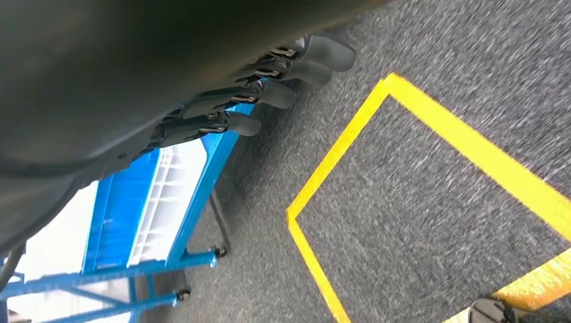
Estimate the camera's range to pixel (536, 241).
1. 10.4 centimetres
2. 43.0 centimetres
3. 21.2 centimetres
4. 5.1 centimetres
2.
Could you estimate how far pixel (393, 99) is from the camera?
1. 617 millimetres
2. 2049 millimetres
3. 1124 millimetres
1.
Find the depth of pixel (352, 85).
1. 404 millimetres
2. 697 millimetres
2.
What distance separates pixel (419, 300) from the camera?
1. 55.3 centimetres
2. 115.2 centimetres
1.
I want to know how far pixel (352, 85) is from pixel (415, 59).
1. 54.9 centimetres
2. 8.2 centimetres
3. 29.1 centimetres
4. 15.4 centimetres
4.
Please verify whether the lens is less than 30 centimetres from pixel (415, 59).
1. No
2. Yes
1.
